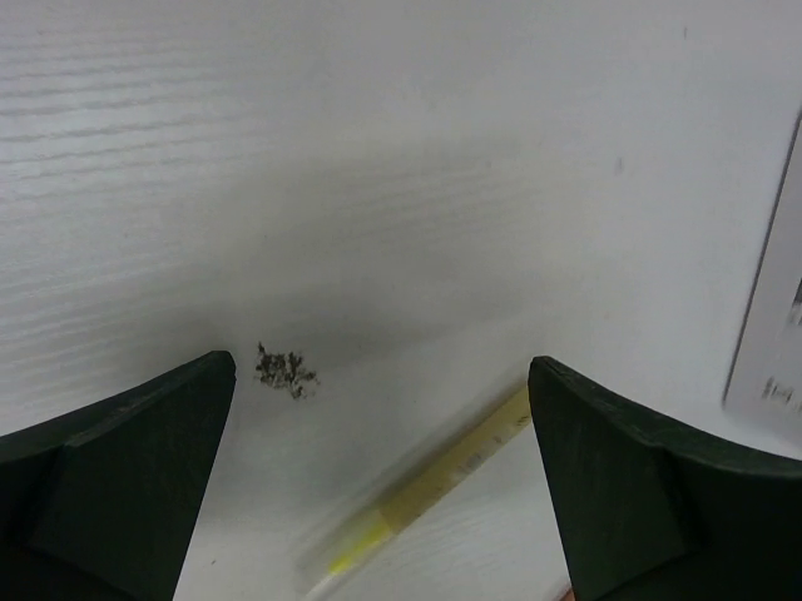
The horizontal offset in the image from the tool tip to the white divided box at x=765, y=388 is 15.7 cm to the right.
The separation between the fingertips and the yellow-green pen measures 6.2 cm.
The depth of the white divided box is 19.9 cm.
